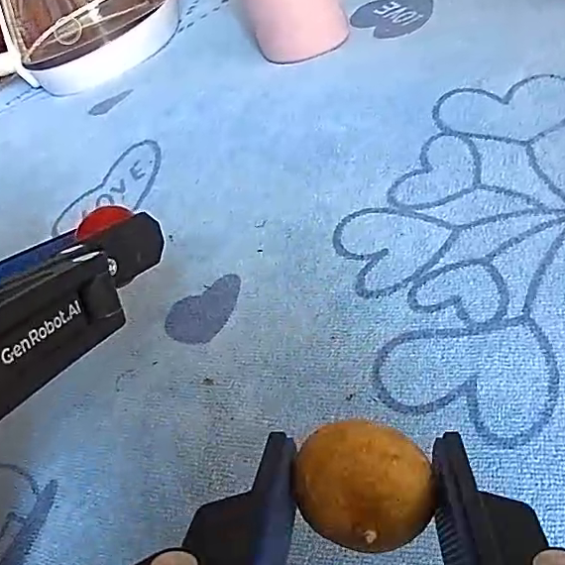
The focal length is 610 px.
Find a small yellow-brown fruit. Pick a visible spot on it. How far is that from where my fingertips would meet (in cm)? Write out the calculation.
Where the fingertips would meet: at (363, 467), depth ≈ 12.9 cm
Small yellow-brown fruit: at (363, 484), depth ≈ 10.4 cm
Forward = object depth − fingertip depth = 10.4 − 12.9 = -2.5 cm
Right of the fingertips ≈ 0.0 cm
Down from the fingertips ≈ -0.4 cm
Distance = √(forward² + right² + down²) = √((-2.5)² + 0.0² + (-0.4)²) = 2.5 cm
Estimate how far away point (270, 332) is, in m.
0.225
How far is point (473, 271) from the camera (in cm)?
22.3
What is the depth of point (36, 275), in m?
0.125
